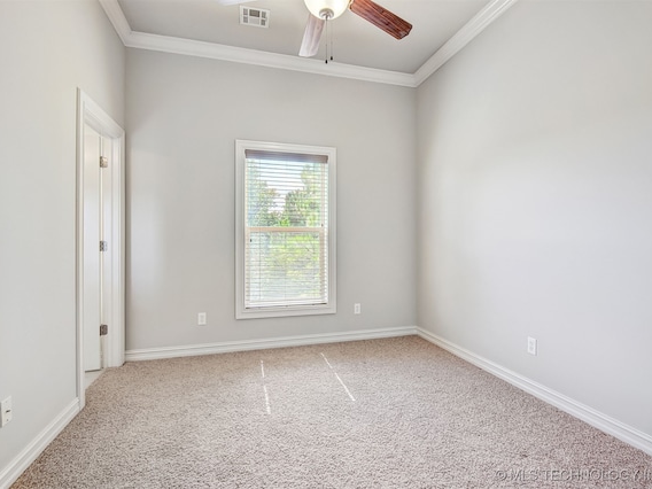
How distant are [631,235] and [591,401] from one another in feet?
3.40

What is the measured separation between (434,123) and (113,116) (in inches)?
119

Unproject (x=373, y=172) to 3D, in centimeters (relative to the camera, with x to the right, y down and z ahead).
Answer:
(54, -81, 390)

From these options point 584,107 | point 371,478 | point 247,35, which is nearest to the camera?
point 371,478

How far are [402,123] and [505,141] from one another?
4.91 ft

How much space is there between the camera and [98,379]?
2.85 m

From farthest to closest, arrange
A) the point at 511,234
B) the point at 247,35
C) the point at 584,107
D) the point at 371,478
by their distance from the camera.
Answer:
the point at 247,35 > the point at 511,234 > the point at 584,107 > the point at 371,478

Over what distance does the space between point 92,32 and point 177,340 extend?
2574mm

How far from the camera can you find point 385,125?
3.94 metres

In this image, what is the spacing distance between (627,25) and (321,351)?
3273 millimetres

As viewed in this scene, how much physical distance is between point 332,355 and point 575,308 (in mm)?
2063

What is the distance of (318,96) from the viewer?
371 cm

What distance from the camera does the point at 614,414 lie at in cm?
196

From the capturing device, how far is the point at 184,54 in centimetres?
336

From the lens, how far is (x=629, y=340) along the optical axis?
188 cm

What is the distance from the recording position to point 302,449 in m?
1.87

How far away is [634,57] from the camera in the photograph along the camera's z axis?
184cm

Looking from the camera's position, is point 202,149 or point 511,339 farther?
point 202,149

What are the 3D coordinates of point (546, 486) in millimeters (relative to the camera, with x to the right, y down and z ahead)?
(1010, 1102, 1557)

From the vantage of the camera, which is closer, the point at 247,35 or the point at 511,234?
the point at 511,234

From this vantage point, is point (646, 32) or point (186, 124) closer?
point (646, 32)

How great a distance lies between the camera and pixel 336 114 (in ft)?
12.4

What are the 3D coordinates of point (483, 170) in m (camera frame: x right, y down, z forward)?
(1.37, -0.64, 2.98)
